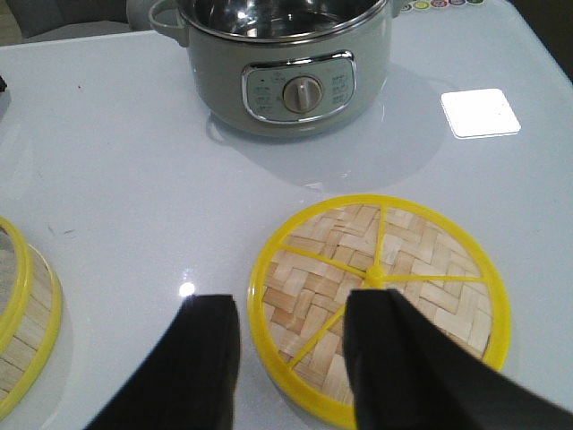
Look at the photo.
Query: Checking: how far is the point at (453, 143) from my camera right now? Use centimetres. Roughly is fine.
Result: About 52 centimetres.
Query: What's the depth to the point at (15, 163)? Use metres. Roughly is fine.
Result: The depth is 0.55 metres.
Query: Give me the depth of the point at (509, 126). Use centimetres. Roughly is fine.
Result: The camera is 53 centimetres from the point at (509, 126).
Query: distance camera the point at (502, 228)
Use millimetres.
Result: Its depth is about 440 millimetres.
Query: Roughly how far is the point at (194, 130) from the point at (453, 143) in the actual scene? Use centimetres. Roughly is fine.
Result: Looks like 32 centimetres.
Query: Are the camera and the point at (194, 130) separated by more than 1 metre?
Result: No.
